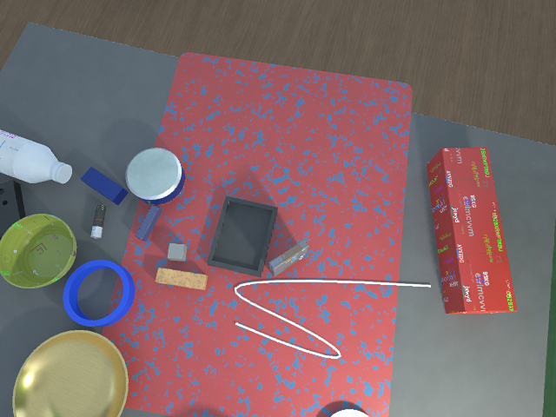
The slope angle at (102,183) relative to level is 0°.
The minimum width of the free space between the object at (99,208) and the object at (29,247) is 2.1 cm.
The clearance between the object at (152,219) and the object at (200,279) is 4.9 cm.
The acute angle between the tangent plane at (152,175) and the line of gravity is 90°.
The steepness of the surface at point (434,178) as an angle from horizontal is 90°.
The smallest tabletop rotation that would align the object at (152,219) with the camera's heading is 22°.
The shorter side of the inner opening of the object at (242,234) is 6.9 cm.
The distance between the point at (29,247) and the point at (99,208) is 11.6 cm.
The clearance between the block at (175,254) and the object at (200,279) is 1.5 cm.
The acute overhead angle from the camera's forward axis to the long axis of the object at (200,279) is 82°.
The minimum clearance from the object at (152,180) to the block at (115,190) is 0.9 cm.
